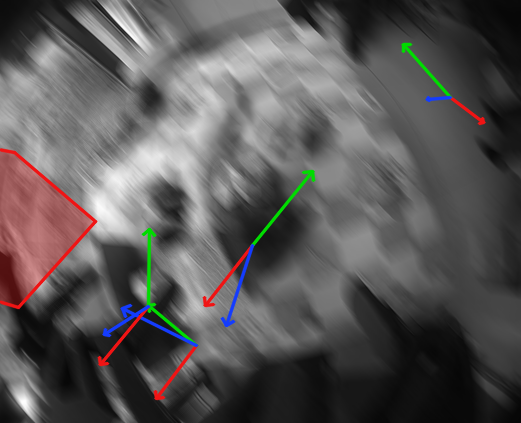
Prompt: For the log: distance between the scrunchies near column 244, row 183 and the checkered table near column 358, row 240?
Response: 193 mm

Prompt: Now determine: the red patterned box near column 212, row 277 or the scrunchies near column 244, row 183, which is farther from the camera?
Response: the scrunchies

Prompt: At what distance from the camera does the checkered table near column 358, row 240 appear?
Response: 288 mm

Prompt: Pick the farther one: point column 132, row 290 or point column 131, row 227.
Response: point column 131, row 227

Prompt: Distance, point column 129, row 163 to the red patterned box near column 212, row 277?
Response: 419 mm

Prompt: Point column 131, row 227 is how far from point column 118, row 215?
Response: 61 mm

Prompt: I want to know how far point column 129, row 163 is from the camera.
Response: 408 mm

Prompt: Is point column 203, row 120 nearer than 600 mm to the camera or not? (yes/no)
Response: yes

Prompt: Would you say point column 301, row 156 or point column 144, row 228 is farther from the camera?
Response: point column 144, row 228

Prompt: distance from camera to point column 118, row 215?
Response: 397 mm

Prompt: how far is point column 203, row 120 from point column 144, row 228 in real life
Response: 261 mm

